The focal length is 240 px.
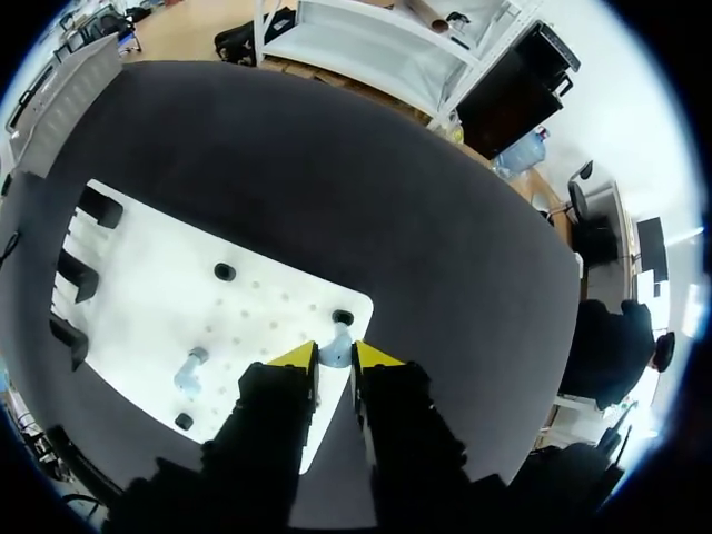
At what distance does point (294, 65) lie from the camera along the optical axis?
39.56 inches

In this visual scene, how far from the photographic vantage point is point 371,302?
0.520 feet

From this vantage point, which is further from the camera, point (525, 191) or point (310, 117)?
point (525, 191)

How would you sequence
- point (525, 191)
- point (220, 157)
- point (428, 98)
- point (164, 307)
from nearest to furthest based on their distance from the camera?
point (164, 307) < point (220, 157) < point (428, 98) < point (525, 191)

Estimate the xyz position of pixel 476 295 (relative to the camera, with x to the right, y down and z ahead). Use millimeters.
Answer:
(120, 32, 184)

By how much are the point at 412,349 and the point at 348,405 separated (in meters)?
0.063

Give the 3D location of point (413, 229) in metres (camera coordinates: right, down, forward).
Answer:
(0.056, -0.024, 0.179)

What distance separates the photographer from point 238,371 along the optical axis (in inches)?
5.24

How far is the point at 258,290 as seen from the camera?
0.145 metres

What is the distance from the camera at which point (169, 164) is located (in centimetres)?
14.5

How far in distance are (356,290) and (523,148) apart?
1.499 metres

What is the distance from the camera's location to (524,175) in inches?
51.44

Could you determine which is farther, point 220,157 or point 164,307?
point 220,157

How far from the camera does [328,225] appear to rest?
6.51 inches

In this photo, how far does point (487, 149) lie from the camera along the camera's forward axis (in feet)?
3.785

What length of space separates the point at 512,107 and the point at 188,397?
1.515 m

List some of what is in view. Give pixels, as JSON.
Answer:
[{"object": "small pale blue earbud", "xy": [333, 353]}]
